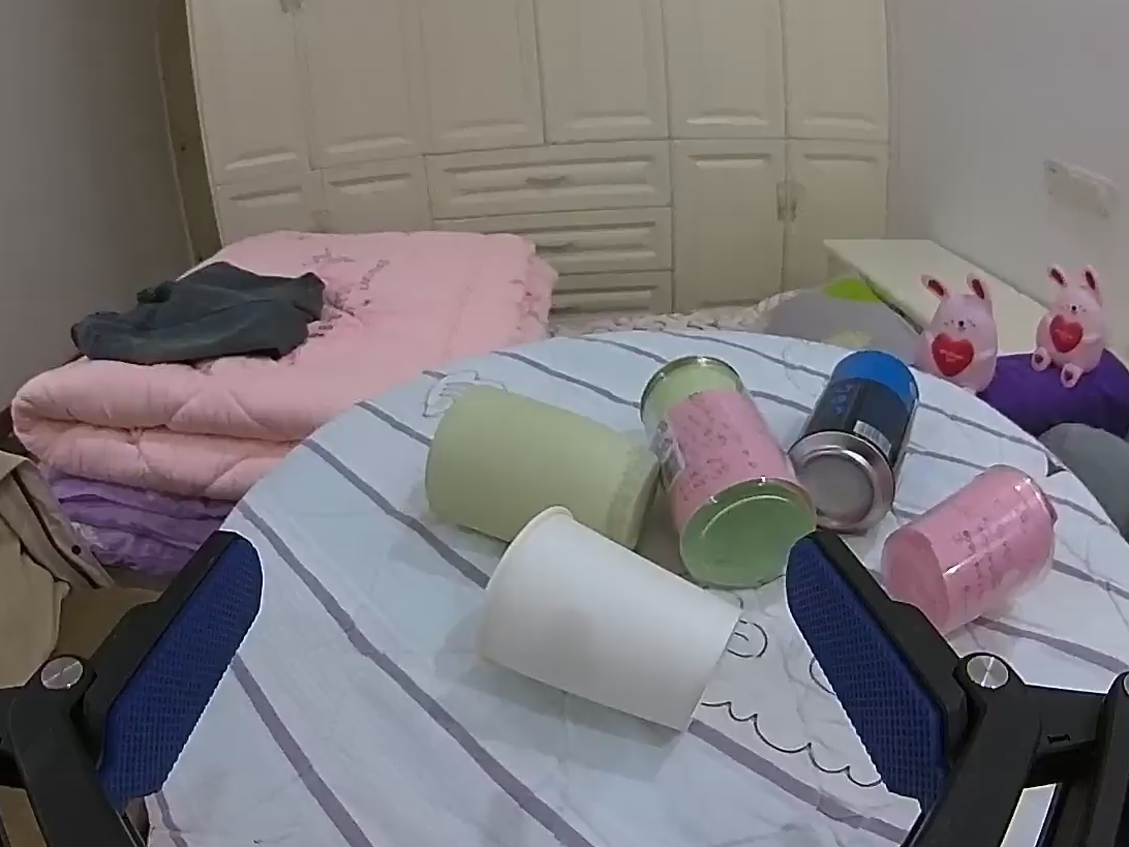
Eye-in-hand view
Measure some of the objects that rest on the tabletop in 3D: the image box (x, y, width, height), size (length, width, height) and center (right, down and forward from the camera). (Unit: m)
1. white paper cup: [479, 508, 261, 222], [0.081, 0.048, 0.064], [0.017, 0.083, 0.226] m

